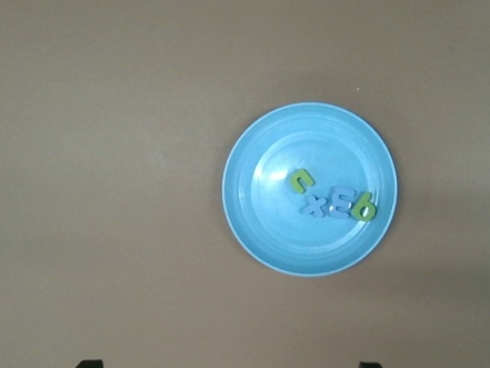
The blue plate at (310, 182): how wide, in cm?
20.0
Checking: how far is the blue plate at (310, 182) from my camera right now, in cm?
50.6
